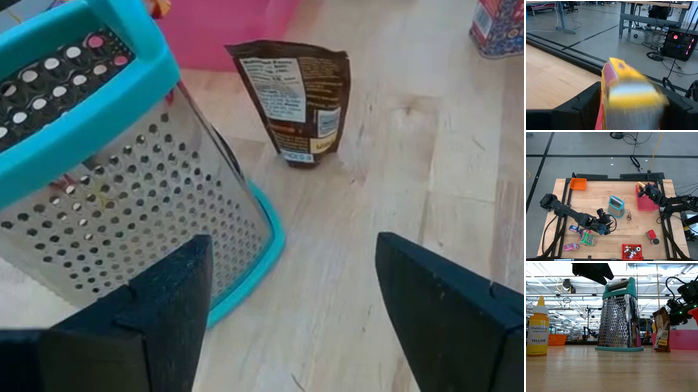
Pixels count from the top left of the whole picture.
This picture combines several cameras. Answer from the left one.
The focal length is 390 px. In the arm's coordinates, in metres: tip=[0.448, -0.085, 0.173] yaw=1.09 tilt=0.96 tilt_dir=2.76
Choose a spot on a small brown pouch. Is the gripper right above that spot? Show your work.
Small brown pouch: at (291, 100)
Going straight down, the gripper lands at: (312, 360)
Error right in the picture ≈ 0.001 m
Error up in the picture ≈ 0.169 m
Picture right, in the arm's axes = (cos(yaw), sin(yaw)) = (cos(1.09), sin(1.09)) = (0.462, 0.887)
Picture up, in the arm's axes = (-sin(yaw), cos(yaw)) = (-0.887, 0.462)
Move = error right * picture right + error up * picture up = 0.001 * (0.462, 0.887) + 0.169 * (-0.887, 0.462) = (-0.149, 0.079) m
New position = tip + move = (0.448, -0.085) + (-0.149, 0.079) = (0.299, -0.006) m
Distance to move = sqrt((-0.149)^2 + 0.079^2) = 0.169 m
Lined up (within 0.02 m)? 0.169 >= 0.02, so no
